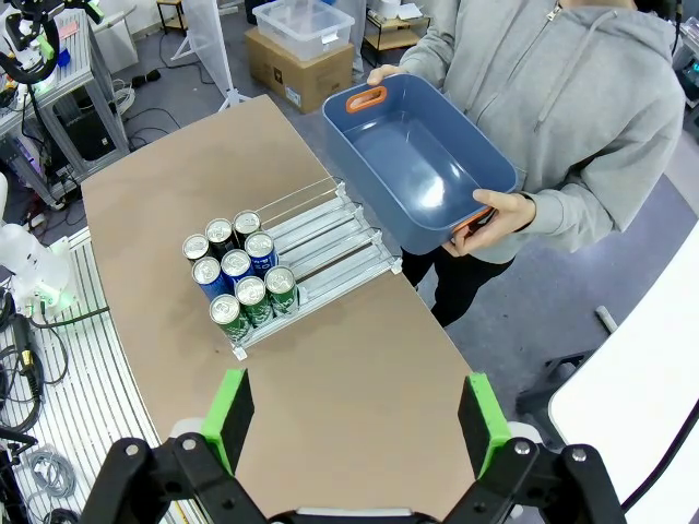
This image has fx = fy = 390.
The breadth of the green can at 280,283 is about 2.0 inches.
